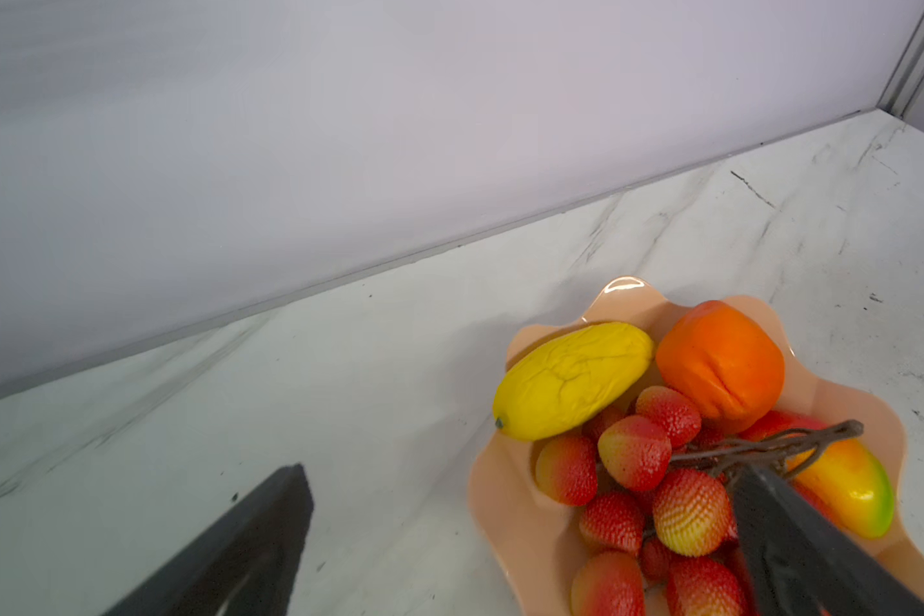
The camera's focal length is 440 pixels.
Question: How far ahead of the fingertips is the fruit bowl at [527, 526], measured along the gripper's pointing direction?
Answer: 3.9 in

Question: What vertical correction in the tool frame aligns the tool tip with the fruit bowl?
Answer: Down: 6.4 in

